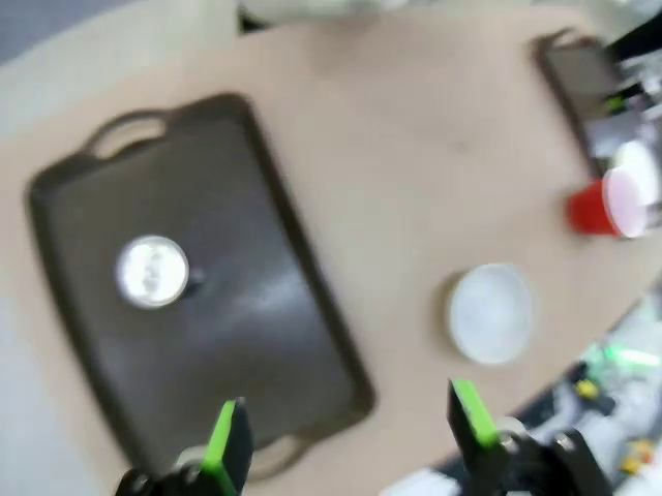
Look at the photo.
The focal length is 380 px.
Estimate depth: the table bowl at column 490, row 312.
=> Approx. 42.8cm
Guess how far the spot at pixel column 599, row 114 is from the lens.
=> Approx. 51.7cm
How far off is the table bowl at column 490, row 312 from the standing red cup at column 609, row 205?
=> Approx. 22.5cm
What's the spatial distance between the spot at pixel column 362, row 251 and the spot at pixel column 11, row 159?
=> Approx. 42.2cm
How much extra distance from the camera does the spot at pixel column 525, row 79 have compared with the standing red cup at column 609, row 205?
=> Approx. 10.5cm
